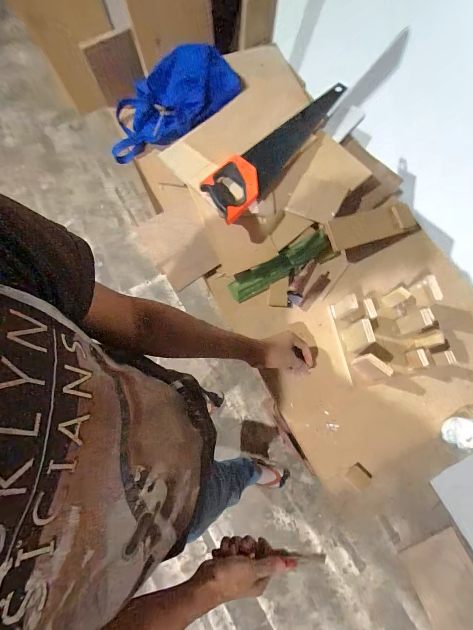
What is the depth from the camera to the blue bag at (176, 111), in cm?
69.7
